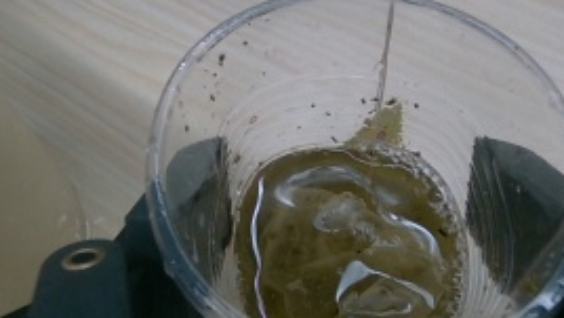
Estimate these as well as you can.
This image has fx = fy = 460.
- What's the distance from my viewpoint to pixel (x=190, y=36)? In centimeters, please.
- 22.2 cm.
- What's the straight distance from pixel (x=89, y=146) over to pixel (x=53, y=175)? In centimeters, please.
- 3.1 cm.
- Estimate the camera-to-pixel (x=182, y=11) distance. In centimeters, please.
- 23.2 cm.
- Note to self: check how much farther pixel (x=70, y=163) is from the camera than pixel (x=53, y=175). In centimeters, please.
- 2.5 cm.
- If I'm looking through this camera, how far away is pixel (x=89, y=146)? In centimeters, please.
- 19.0 cm.
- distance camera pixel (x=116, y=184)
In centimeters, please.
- 18.1 cm.
